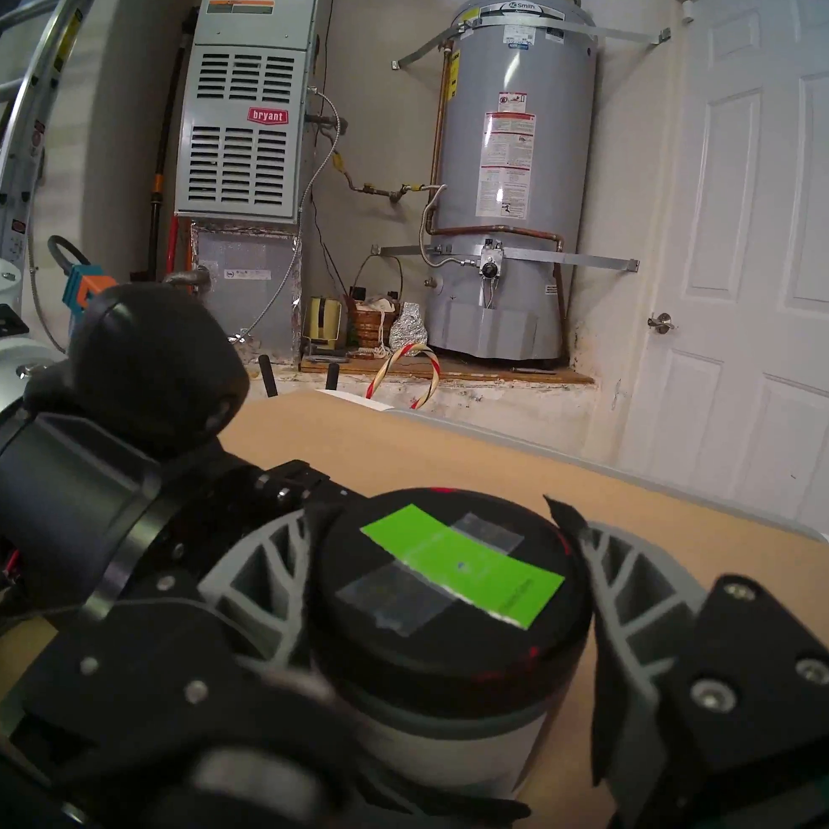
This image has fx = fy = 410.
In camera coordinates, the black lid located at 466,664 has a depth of 2.9 inches.
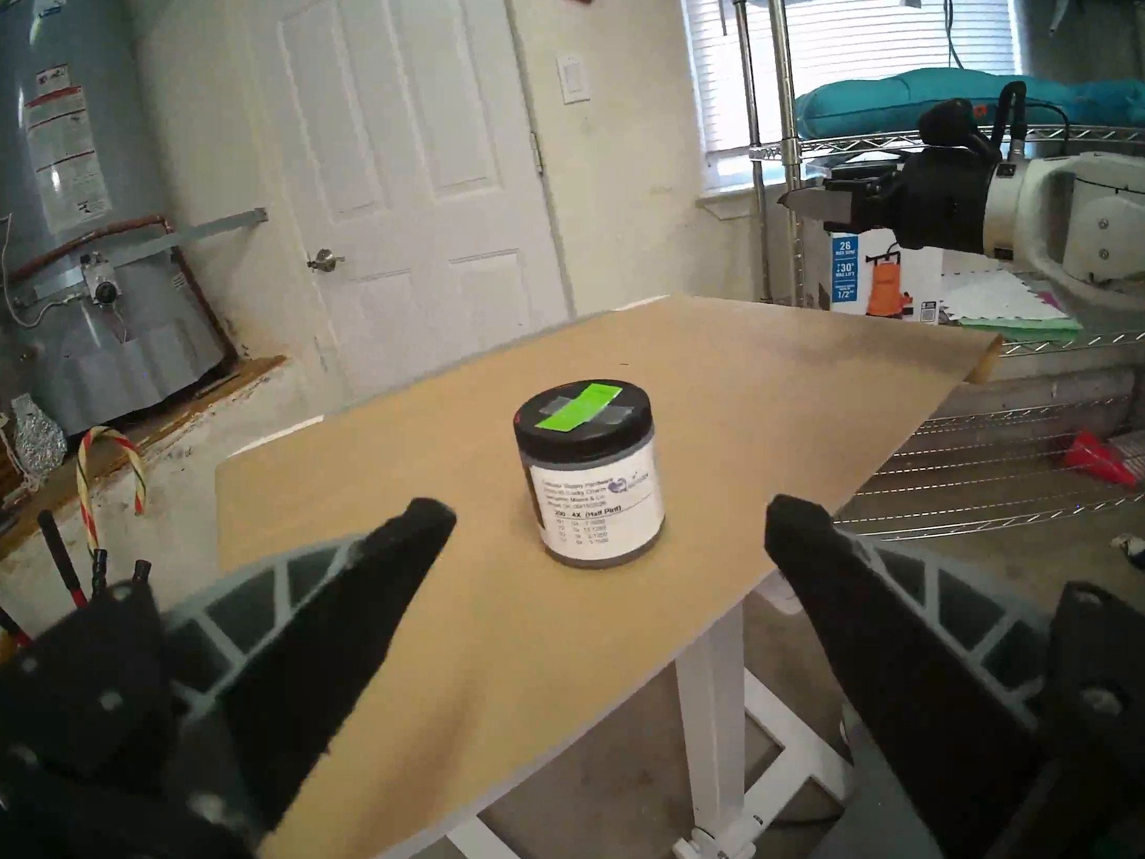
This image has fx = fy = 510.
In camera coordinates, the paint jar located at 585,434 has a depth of 9.4 inches.
